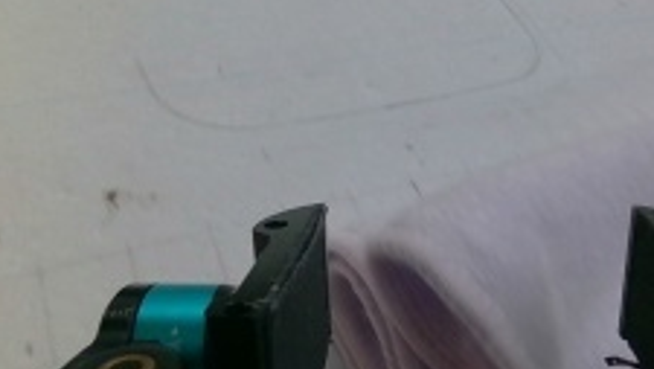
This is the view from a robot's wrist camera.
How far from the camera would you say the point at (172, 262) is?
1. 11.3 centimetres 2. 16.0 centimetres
2.
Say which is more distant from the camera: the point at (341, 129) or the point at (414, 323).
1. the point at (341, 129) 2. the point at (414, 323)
1.
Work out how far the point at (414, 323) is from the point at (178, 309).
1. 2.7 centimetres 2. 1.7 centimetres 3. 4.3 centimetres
3.
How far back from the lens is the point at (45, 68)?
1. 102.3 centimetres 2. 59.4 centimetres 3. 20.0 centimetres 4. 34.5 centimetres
3.
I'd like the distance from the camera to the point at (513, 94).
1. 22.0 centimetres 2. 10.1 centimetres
1.
